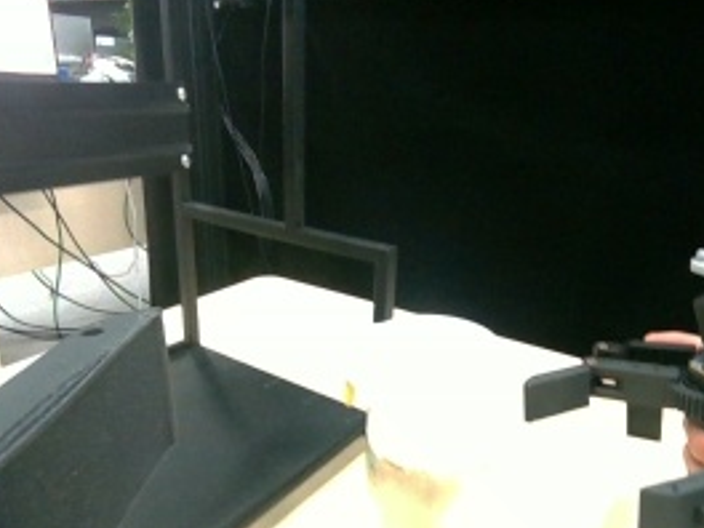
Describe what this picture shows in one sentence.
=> A black gripper reaches in from the right over a bright white surface, with a dark frame and black panels on the left and a black backdrop behind.
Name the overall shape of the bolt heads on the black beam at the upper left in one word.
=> Round
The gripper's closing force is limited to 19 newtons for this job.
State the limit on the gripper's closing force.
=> 19 newtons
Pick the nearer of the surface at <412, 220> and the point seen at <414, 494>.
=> point seen at <414, 494>
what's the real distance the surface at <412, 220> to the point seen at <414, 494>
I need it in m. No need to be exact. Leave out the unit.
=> 1.06
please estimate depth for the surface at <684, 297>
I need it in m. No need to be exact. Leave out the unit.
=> 0.97
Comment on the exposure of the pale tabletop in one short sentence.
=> It is heavily overexposed, so most of its detail is washed out.
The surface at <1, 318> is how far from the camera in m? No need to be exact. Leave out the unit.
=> 2.14
